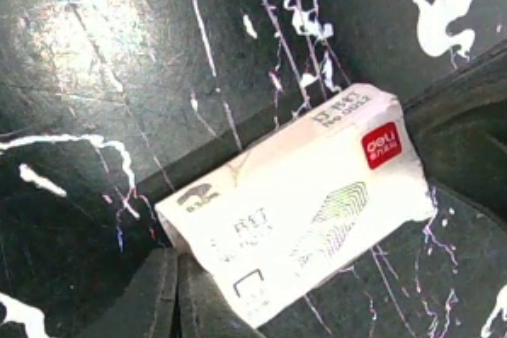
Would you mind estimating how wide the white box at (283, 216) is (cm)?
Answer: approx. 3.2 centimeters
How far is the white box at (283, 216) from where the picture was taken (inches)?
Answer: approx. 5.3 inches
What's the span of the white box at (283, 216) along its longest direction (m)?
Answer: approx. 0.051 meters
